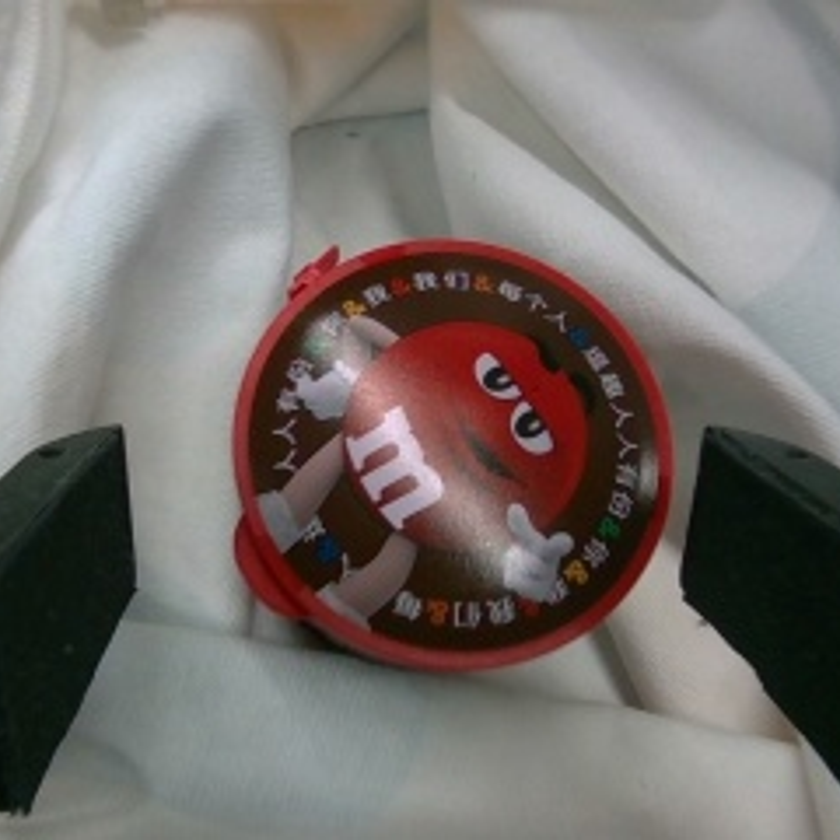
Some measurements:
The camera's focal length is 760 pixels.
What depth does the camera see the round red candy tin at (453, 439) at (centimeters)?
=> I'd estimate 10.7 cm.
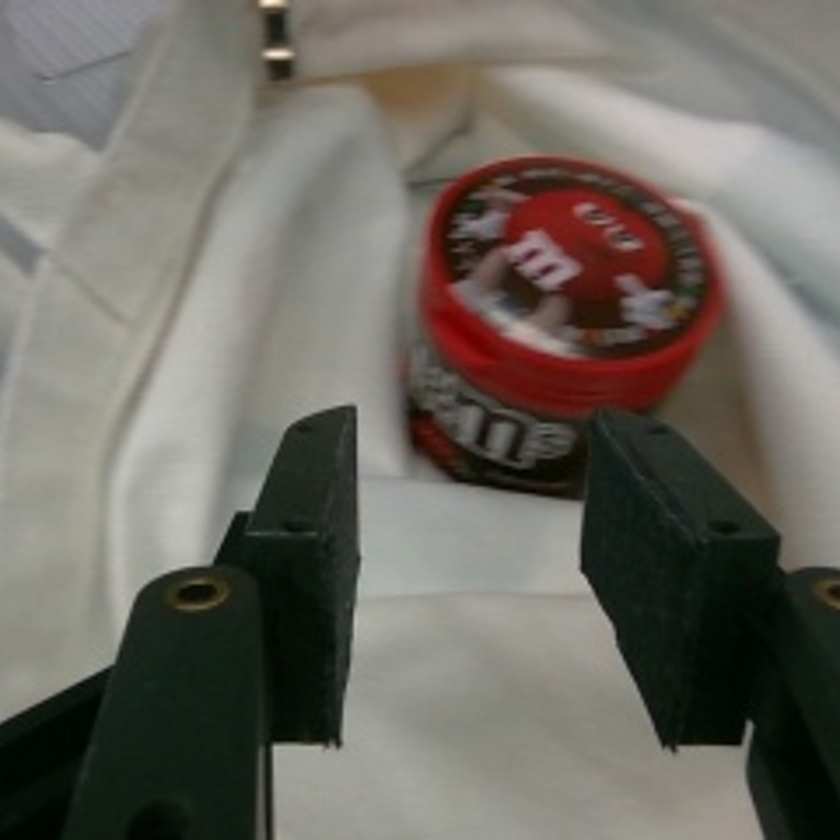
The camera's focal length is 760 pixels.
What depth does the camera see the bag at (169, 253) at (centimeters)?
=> I'd estimate 18.6 cm.
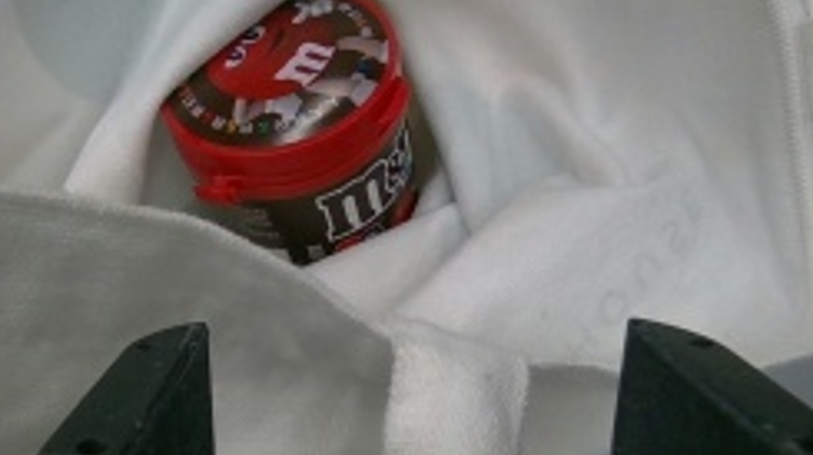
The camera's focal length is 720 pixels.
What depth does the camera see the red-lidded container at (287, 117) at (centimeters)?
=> I'd estimate 17.5 cm.
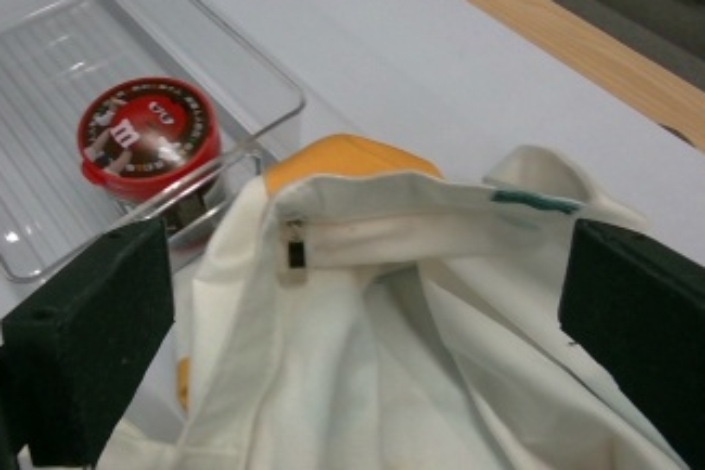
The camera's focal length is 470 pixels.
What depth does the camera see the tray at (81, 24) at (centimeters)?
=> I'd estimate 36.6 cm.
